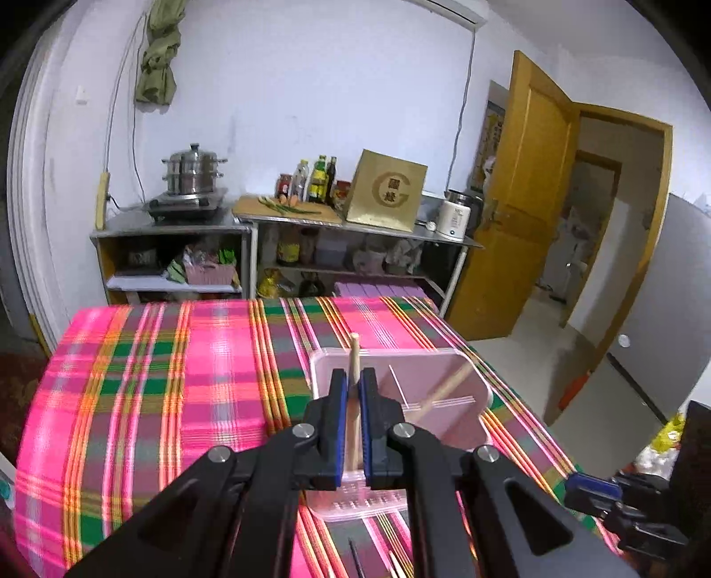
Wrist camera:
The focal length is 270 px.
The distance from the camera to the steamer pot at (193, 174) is 89.6 centimetres.
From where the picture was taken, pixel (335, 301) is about 56.9 centimetres away.
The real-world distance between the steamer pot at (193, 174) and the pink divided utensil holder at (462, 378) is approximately 117.3 centimetres.
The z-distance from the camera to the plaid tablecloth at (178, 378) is 30.7 centimetres.
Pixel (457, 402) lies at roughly 21.7 centimetres from the camera.
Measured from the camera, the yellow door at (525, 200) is 132.1 centimetres away.
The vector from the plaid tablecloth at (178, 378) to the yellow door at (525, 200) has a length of 178.9 centimetres.
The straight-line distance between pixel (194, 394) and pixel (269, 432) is 11.2 centimetres.
